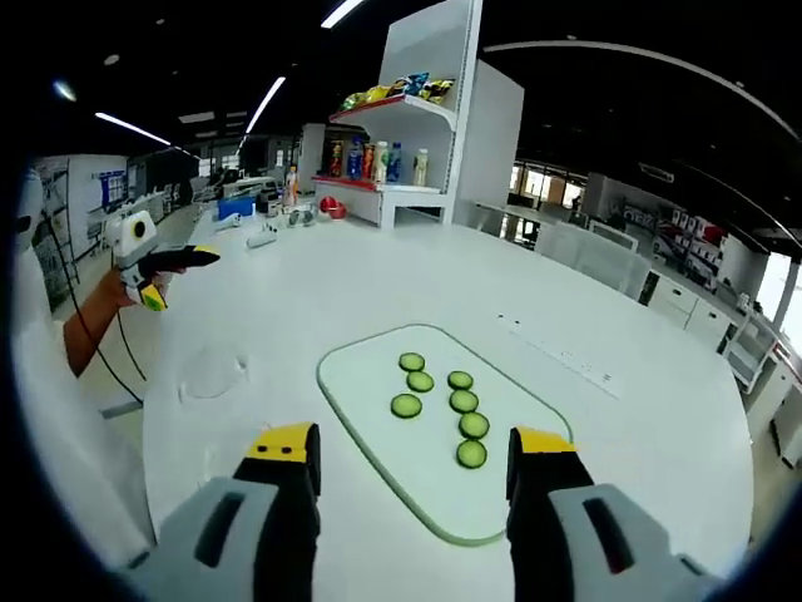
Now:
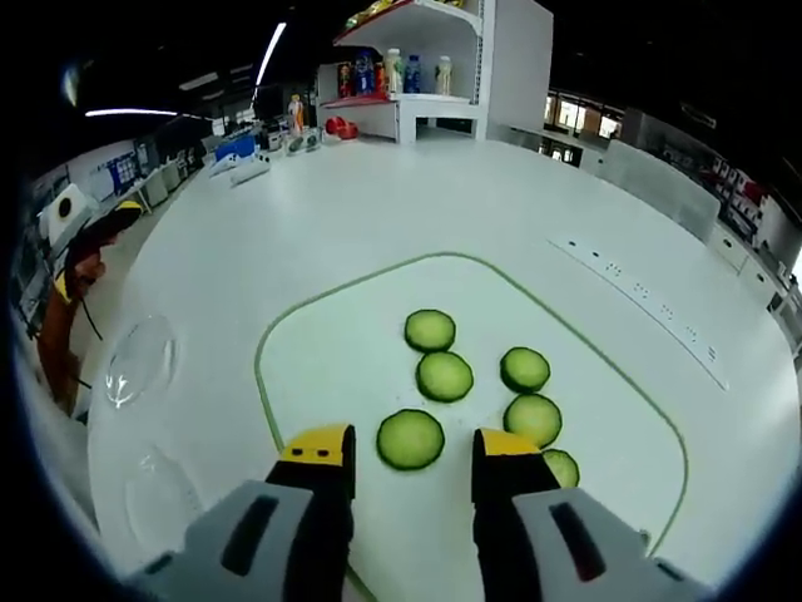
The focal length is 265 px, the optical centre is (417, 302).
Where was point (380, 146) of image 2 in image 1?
[364, 228]
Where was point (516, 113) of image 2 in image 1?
[483, 190]
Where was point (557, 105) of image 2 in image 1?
[523, 175]
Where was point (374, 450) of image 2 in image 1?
[389, 412]
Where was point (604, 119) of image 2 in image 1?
[568, 186]
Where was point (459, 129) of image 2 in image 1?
[430, 213]
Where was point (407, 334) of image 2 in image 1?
[401, 363]
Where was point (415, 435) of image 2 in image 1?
[408, 404]
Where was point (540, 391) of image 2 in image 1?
[468, 391]
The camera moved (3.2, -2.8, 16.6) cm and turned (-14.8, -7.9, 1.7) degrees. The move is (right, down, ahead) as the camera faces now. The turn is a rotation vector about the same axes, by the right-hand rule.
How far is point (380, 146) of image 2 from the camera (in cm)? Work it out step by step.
In image 1: (364, 228)
Lens distortion: too large to triangulate
Depth ~ 68.1 cm
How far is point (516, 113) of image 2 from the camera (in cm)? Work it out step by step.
In image 1: (483, 190)
Lens distortion: too large to triangulate
Depth ~ 208.7 cm
